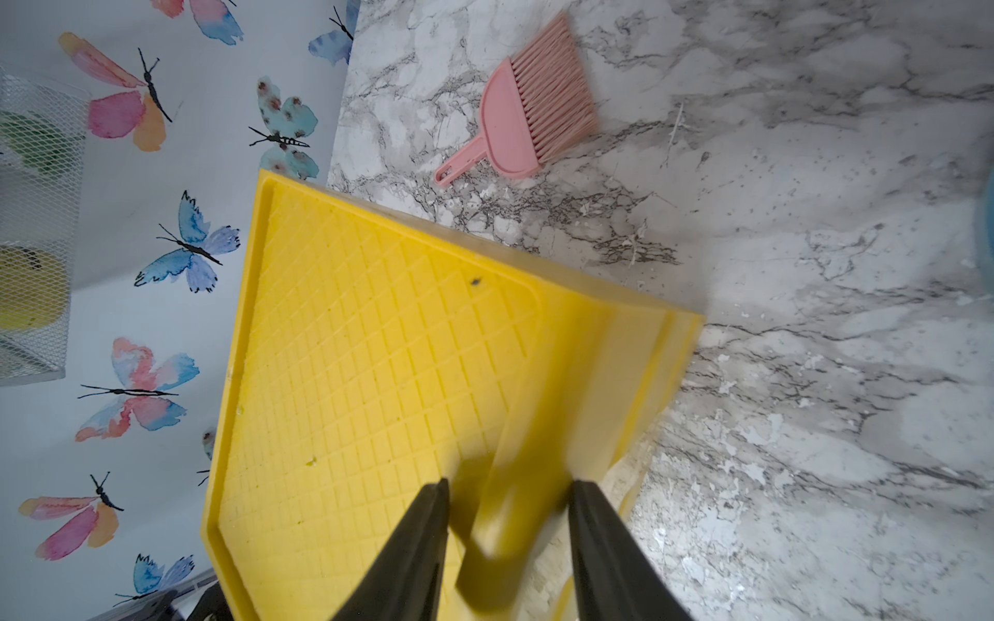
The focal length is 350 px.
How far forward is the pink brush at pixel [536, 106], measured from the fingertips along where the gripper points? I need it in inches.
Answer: 12.4 inches
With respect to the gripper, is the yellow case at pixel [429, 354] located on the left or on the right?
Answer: Left
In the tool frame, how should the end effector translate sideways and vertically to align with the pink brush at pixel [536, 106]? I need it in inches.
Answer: 1.3 inches to the right, then 3.9 inches up
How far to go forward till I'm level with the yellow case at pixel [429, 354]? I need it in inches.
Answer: 1.0 inches
